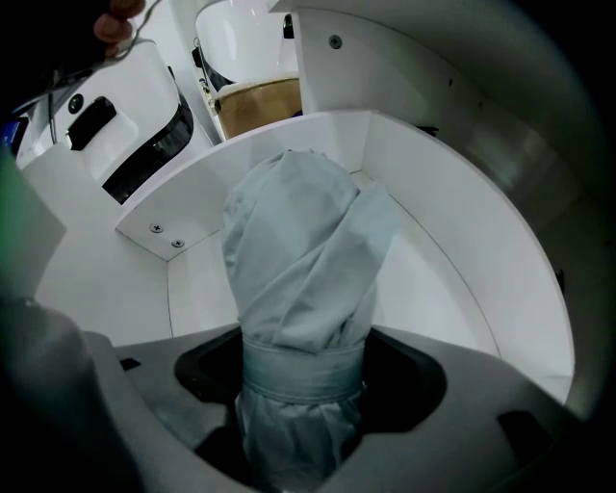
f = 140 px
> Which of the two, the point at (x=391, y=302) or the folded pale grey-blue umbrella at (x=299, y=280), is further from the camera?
the point at (x=391, y=302)
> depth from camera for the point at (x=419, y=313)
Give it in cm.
9.7cm
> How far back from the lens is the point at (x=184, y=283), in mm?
129mm
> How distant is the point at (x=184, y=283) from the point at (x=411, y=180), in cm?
25.8cm
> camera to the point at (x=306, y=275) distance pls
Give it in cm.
7.0cm
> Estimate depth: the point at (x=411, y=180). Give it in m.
0.115m
